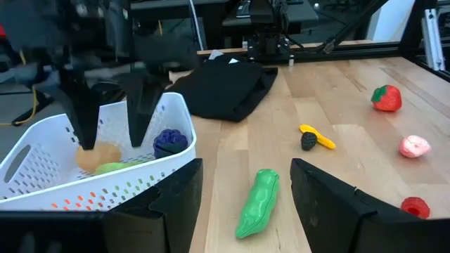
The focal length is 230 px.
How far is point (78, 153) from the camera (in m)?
0.306
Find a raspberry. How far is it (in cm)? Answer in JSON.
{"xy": [415, 206], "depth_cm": 22.6}
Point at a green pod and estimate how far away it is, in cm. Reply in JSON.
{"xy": [260, 204], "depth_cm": 23.2}
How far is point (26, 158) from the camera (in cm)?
25.5
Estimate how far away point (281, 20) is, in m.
0.574
